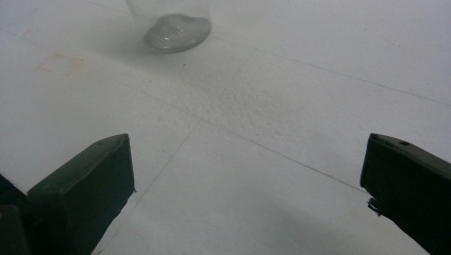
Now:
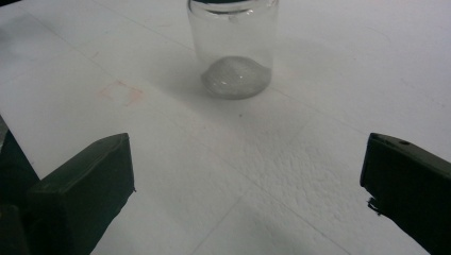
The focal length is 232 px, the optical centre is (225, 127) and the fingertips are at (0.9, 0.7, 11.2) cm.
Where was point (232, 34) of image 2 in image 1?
out of view
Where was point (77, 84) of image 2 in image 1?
[8, 63]
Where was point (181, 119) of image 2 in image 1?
[126, 78]
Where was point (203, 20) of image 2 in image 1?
out of view
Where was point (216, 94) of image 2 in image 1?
[159, 49]
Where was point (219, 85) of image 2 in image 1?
[161, 41]
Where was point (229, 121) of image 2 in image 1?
[173, 72]
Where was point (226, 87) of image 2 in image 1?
[168, 42]
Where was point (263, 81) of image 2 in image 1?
[203, 31]
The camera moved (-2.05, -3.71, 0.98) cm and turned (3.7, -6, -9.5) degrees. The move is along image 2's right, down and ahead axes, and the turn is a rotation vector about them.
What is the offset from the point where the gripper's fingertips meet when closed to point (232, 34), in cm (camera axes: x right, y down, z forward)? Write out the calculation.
Match in image 1: out of view, so can't triangulate
Depth by eye ≈ 18.2 cm
Right of the camera = (x - centre x) · depth / focal length = (232 - 225) · 18.2 / 232 = 0.5 cm
Down from the camera = (y - centre y) · depth / focal length = (34 - 127) · 18.2 / 232 = -7.3 cm
Offset = (right, down, depth) - fingertips = (0.5, -7.3, 18.2) - (0.9, 0.7, 11.2) = (-0.4, -8.0, 7.0) cm
Would closing now pinch that exact spot? no
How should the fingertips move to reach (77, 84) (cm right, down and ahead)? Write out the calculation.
Match in image 1: (8, 63)
Lens distortion: small
With the camera's turn undone = (8, 63) rotated by (-3.7, 6, 9.5) degrees = (64, 54)
Parallax in y = 54 - 84 = -30 px
Pixels from centre = 54 - 127 = -73 px
Depth = (focal length · move down - pixels from centre · move ahead) / parallax = (232 · (-3.71) - (-73) · 0.98) / (-30) = (-860.72 - (-71.54)) / (-30) = -789.18 / (-30) = 26.3 cm
Right of the camera = (x - centre x) · depth / focal length = (77 - 225) · 26.3 / 232 = -16.8 cm
Down from the camera = (y - centre y) · depth / focal length = (84 - 127) · 26.3 / 232 = -4.9 cm
Offset = (right, down, depth) - fingertips = (-16.8, -4.9, 26.3) - (0.9, 0.7, 11.2) = (-17.7, -5.6, 15.1) cm
Would closing now pinch that exact spot? no
